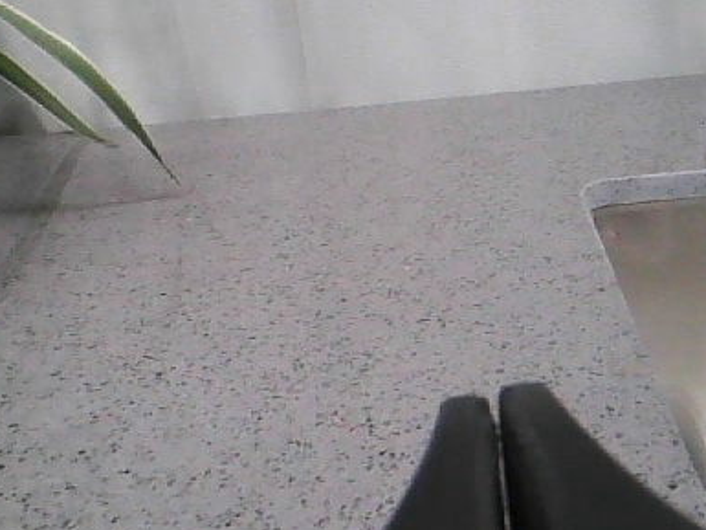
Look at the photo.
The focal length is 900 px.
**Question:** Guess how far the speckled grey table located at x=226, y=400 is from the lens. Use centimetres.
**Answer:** 33.8 cm, roughly.

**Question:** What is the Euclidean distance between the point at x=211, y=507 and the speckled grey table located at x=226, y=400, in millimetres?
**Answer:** Just about 58 mm.

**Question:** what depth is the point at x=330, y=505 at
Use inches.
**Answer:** Its depth is about 10.8 in.

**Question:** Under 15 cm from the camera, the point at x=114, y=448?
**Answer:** No

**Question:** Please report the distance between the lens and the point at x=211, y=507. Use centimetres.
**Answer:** It's about 28.5 cm away.

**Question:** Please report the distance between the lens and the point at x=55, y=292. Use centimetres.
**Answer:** 43.9 cm.

